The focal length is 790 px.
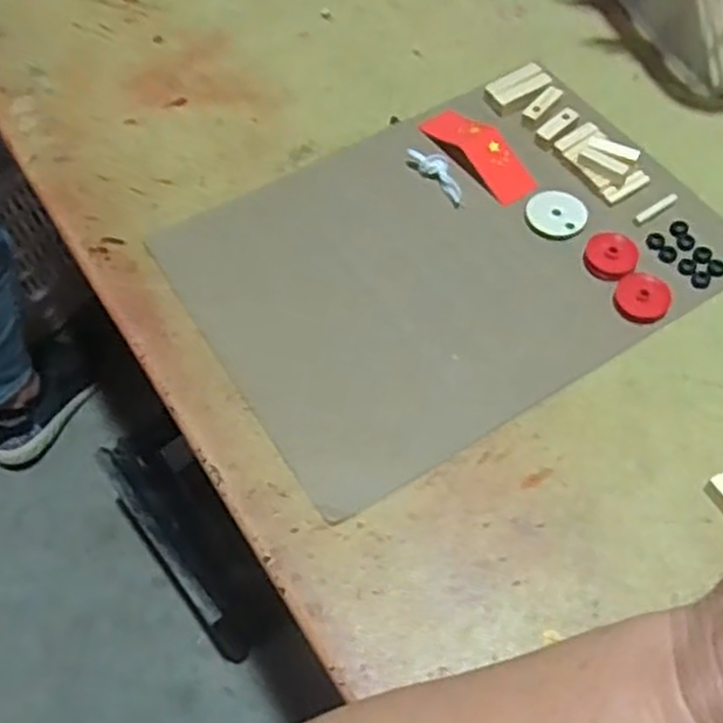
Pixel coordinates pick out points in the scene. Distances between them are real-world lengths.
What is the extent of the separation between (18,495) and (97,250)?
933mm

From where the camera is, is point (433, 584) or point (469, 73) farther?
point (469, 73)

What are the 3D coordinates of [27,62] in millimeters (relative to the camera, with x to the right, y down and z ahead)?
(-229, -205, 563)

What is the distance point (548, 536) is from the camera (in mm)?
354

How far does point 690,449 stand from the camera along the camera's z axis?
37.1cm

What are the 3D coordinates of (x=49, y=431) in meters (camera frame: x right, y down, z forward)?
(-0.502, 0.113, 1.294)

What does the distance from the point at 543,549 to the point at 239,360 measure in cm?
18.2

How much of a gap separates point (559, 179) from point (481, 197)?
0.159 feet

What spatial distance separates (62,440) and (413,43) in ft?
3.206

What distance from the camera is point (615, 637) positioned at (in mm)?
261

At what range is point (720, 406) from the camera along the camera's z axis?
1.263 feet

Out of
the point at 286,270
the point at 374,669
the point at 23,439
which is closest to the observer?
the point at 374,669

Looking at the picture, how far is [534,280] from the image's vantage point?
0.435 metres

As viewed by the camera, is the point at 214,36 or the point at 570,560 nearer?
the point at 570,560

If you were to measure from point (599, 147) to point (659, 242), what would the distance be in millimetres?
69

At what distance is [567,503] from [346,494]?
104 mm

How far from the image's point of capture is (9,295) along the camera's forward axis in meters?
1.071

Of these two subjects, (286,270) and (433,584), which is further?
(286,270)

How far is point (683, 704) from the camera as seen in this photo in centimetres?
22.9

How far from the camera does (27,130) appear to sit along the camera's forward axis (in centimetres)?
52.4

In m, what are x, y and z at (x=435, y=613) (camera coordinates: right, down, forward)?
(0.032, 0.110, 0.337)

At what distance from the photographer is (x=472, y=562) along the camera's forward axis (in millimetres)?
349

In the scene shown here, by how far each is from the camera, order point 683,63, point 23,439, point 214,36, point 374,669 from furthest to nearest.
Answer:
1. point 23,439
2. point 214,36
3. point 683,63
4. point 374,669
